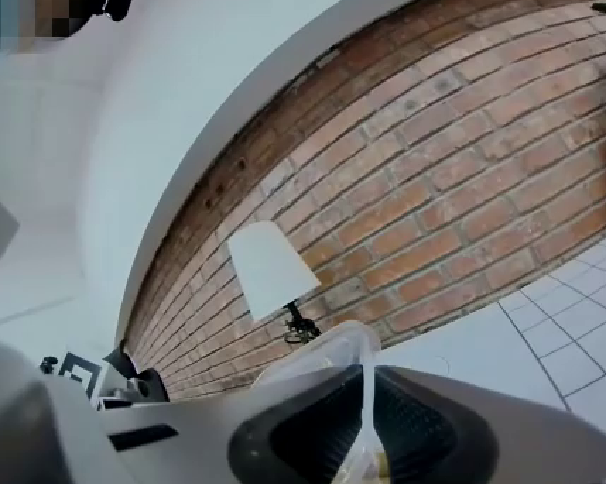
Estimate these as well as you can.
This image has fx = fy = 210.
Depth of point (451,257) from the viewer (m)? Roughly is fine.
0.36 meters
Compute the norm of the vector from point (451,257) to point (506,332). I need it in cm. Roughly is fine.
19 centimeters
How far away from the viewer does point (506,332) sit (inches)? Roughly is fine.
8 inches
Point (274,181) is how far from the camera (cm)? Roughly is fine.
59 centimeters
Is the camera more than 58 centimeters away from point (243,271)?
no
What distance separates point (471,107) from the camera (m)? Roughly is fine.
0.32 meters
